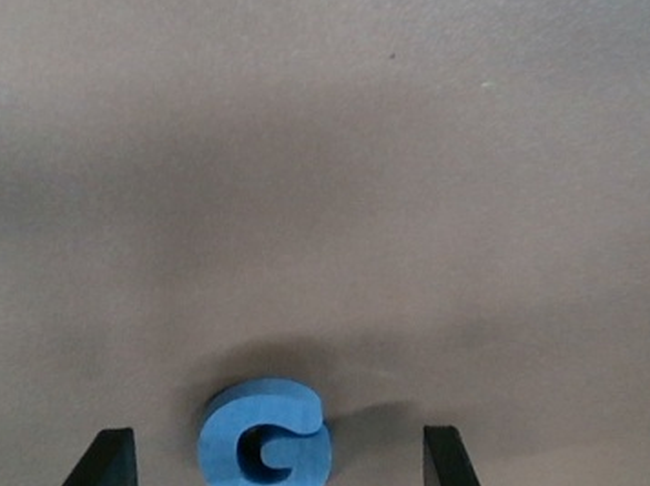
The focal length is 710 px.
**Question:** how far away is point (x=372, y=212) from the camera in this shot
**Answer:** About 6.2 inches.

**Question:** How far into the scene is point (x=259, y=82), counting from the camera?
**Answer:** About 5.9 inches.

**Question:** Checking: how far is point (x=337, y=175) from my camera right now?
**Answer:** About 6.1 inches.

**Question:** Point (x=623, y=175) is how far from the camera?
**Answer:** About 6.1 inches.

**Question:** Depth estimate for point (x=457, y=202), please.
**Answer:** About 6.2 inches.

**Question:** What is the Euclidean distance between point (x=623, y=175) and point (x=295, y=177)?
**Answer:** About 2.9 inches.

